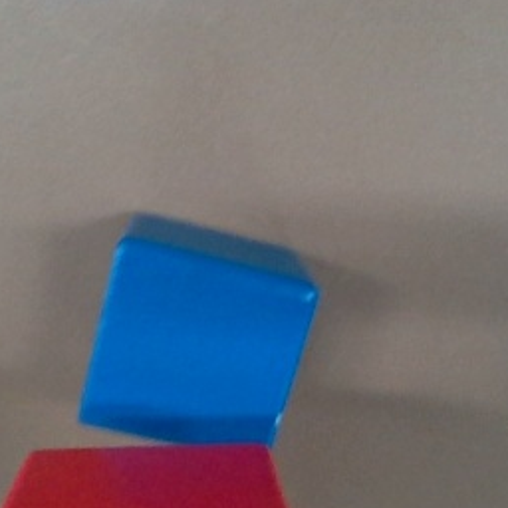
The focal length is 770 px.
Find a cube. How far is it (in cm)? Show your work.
Pixel: (207, 318)
Opposite edges: (102, 315), (298, 360)
Size in pixels = √((298 − 102)² + (360 − 315)²) = 201 px
True size ≈ 4.9 cm
Depth = focal length × true size / size in pixels = 770 × 4.9 / 201 = 18.8 cm
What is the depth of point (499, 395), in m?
0.24
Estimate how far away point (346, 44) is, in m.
0.21
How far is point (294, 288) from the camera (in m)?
0.19
